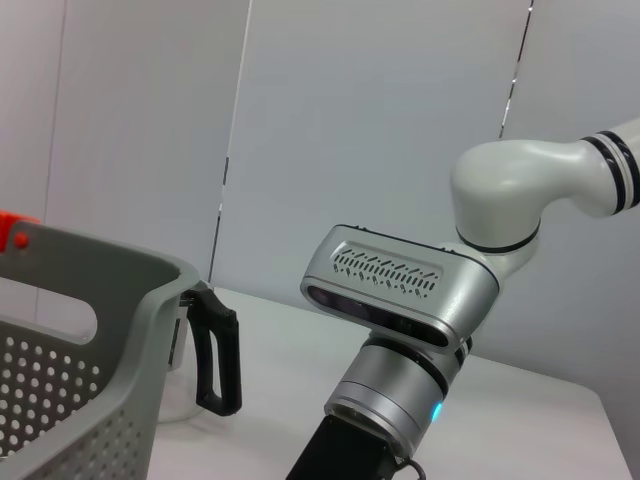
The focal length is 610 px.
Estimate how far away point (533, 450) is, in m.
0.622
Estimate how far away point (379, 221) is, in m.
0.896
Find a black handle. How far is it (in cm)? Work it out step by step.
Position in the image: (207, 315)
Opposite edges: (207, 286), (224, 415)
Apparent size = √((224 - 207)² + (415 - 286)²) = 130 px
Real size ≈ 11.3 cm
Depth = focal length · real size / apparent size = 610 · 11.3 / 130 = 53.0 cm
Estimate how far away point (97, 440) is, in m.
0.247
